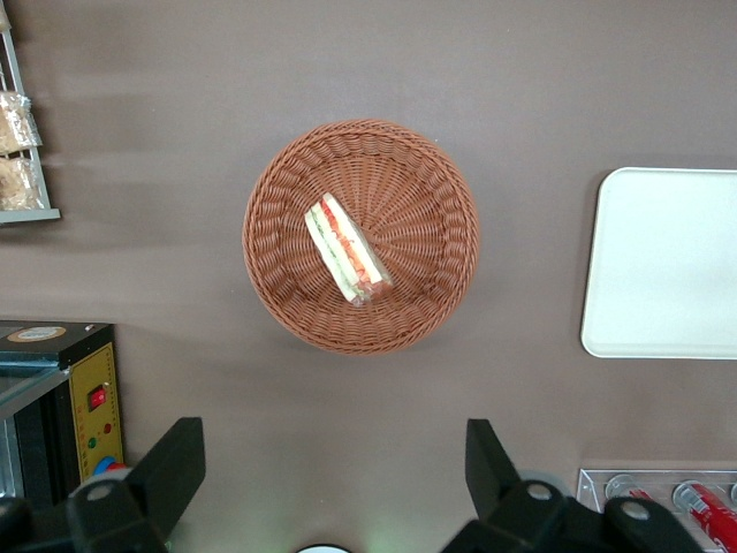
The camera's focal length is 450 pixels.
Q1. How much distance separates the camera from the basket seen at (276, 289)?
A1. 58.8 cm or so.

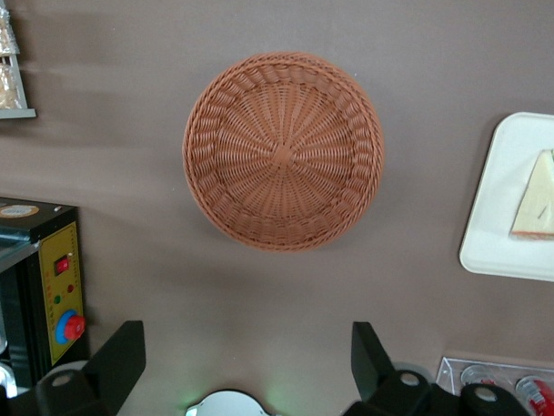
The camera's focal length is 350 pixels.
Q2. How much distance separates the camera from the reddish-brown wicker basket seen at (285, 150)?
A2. 55.6 cm or so.

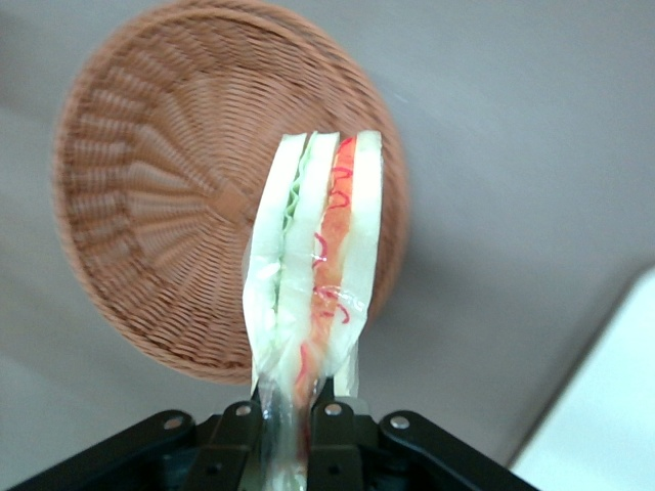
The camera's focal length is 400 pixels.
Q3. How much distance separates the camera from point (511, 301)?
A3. 32.5 cm or so.

